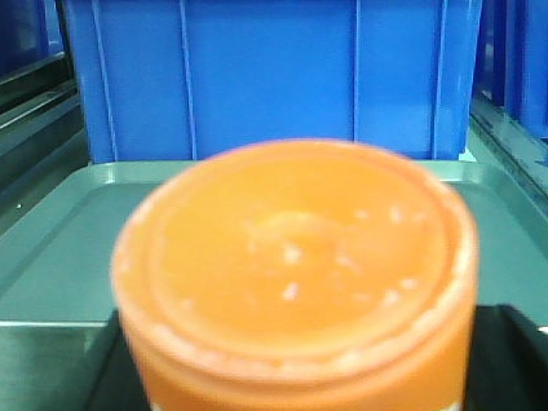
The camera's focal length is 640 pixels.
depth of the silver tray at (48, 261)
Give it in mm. 424 millimetres.
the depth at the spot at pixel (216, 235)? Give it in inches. 3.4 inches.
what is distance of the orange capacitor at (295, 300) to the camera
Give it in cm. 7.7 centimetres.
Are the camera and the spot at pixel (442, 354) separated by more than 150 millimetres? No.
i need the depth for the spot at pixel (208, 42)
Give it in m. 0.498 metres.
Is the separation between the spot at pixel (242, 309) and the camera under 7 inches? Yes.
